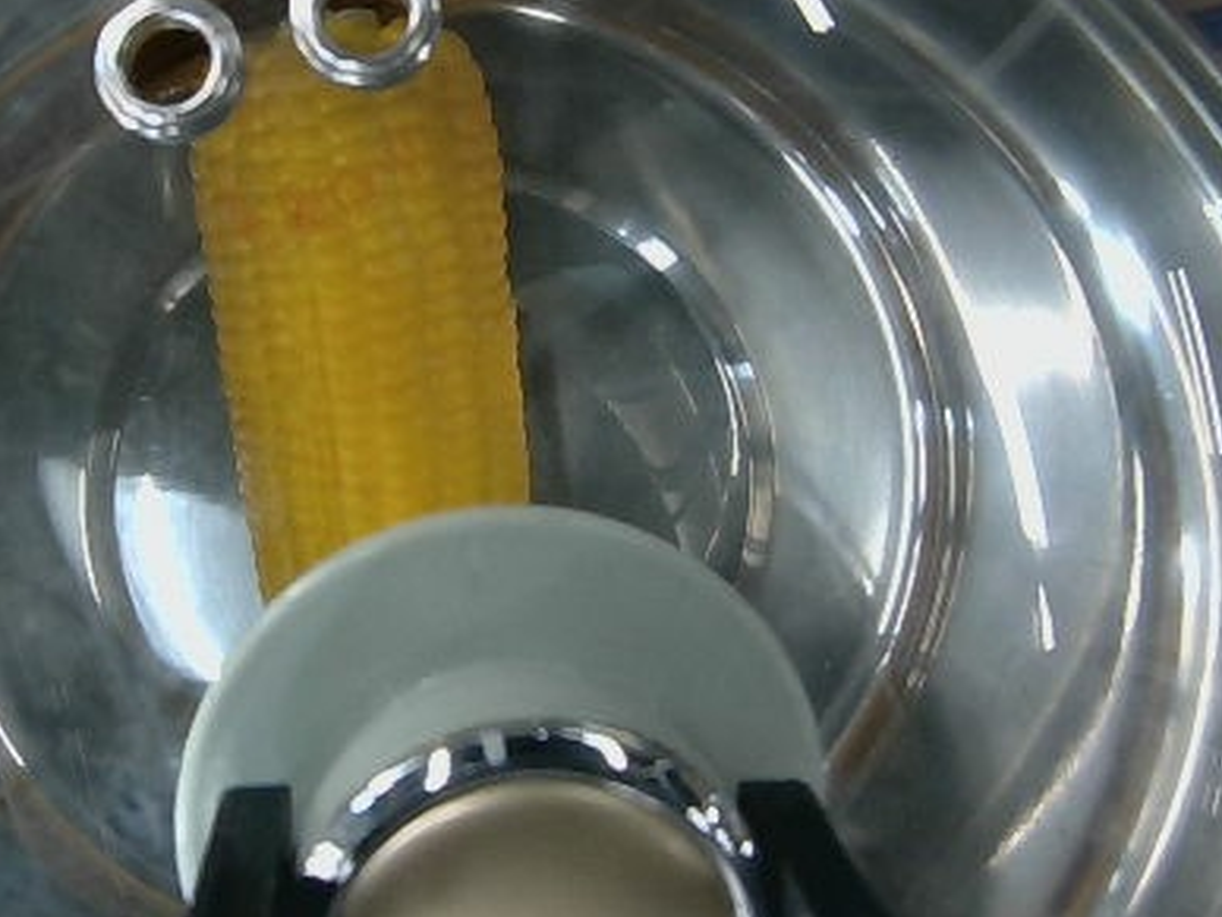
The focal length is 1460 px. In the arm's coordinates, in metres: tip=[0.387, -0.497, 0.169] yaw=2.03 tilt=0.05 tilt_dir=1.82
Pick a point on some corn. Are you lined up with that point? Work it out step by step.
Corn: at (351, 206)
Where the gripper would land: (514, 862)
Error right in the image ≈ -0.016 m
Error up in the image ≈ 0.071 m
Image right, in the arm's axes = (cos(yaw), sin(yaw)) = (cos(2.03), sin(2.03)) = (-0.443, 0.896)
Image up, in the arm's axes = (-sin(yaw), cos(yaw)) = (-0.896, -0.443)
Move = error right * image right + error up * image up = -0.016 * (-0.443, 0.896) + 0.071 * (-0.896, -0.443) = (-0.057, -0.046) m
Target = tip + move = (0.387, -0.497) + (-0.057, -0.046) = (0.330, -0.543) m
Length of the move = sqrt((-0.057)^2 + (-0.046)^2) = 0.073 m
Lined up (within 0.02 m)? 0.073 >= 0.02, so no
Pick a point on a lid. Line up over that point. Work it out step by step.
Lid: at (940, 310)
Where the gripper would land: (514, 862)
Error right in the image ≈ 0.085 m
Error up in the image ≈ 0.050 m
Image right, in the arm's axes = (cos(yaw), sin(yaw)) = (cos(2.03), sin(2.03)) = (-0.443, 0.896)
Image up, in the arm's axes = (-sin(yaw), cos(yaw)) = (-0.896, -0.443)
Move = error right * image right + error up * image up = 0.085 * (-0.443, 0.896) + 0.050 * (-0.896, -0.443) = (-0.082, 0.054) m
Target = tip + move = (0.387, -0.497) + (-0.082, 0.054) = (0.305, -0.443) m
Length of the move = sqrt((-0.082)^2 + 0.054^2) = 0.098 m
Lined up already (within 0.02 m)? 0.098 >= 0.02, so no
